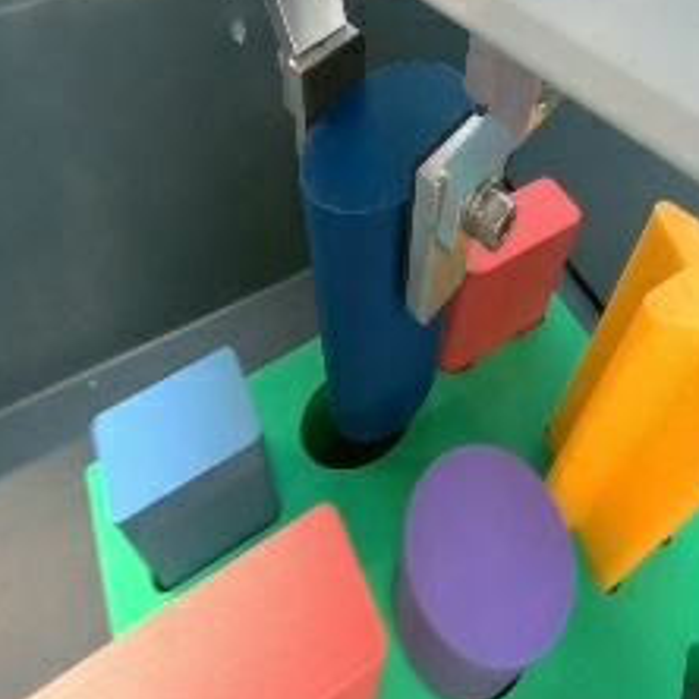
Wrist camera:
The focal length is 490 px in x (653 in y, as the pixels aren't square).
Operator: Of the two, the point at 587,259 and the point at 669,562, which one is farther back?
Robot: The point at 587,259 sits farther back.
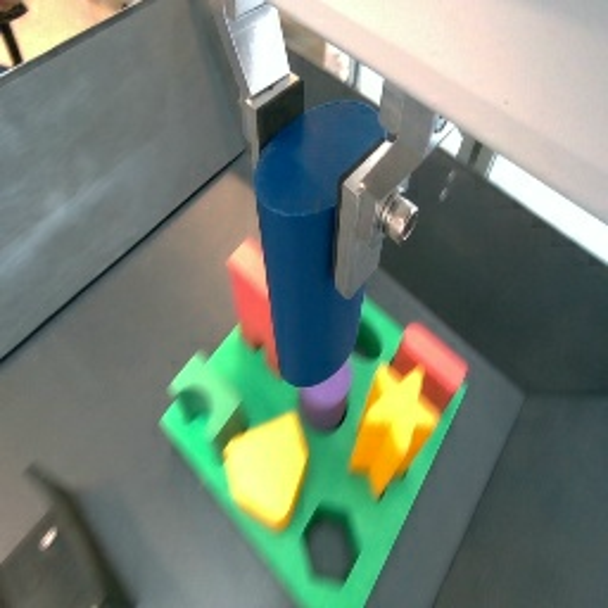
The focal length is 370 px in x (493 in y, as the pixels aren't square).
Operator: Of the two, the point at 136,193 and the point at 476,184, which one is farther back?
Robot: The point at 136,193 sits farther back.
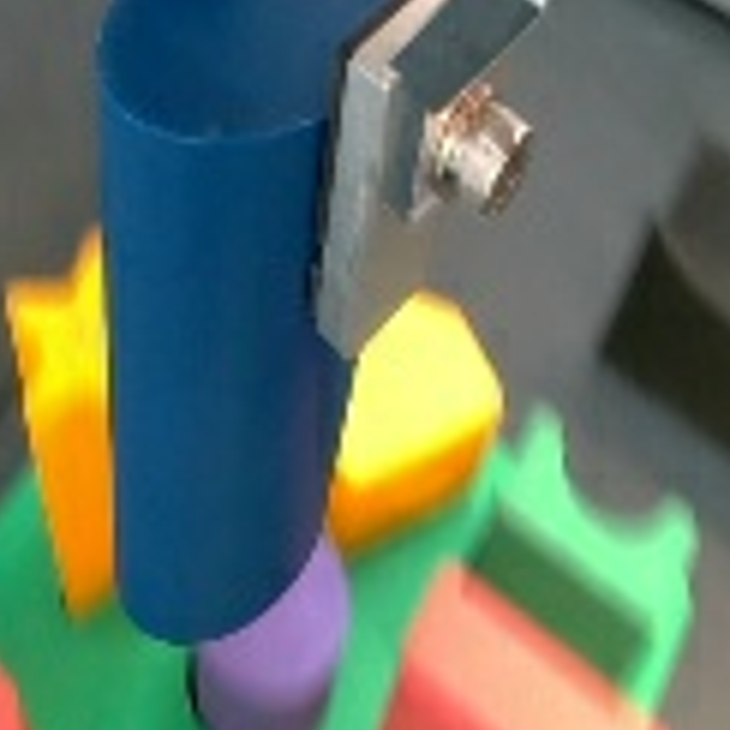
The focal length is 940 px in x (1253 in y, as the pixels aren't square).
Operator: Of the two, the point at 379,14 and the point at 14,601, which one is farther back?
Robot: The point at 14,601 sits farther back.
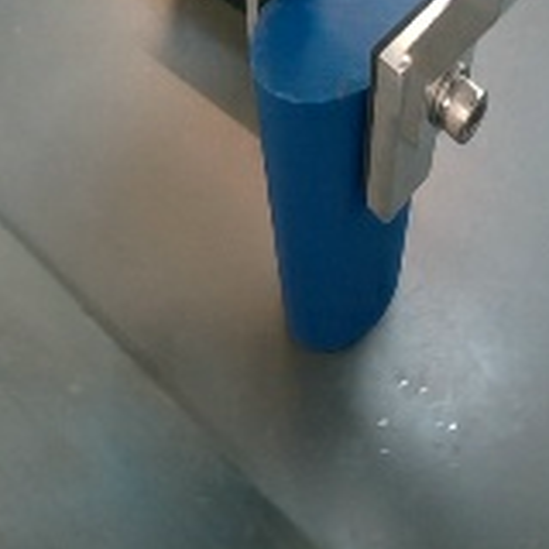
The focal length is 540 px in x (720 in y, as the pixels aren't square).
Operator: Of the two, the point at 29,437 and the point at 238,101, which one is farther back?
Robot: The point at 238,101 sits farther back.
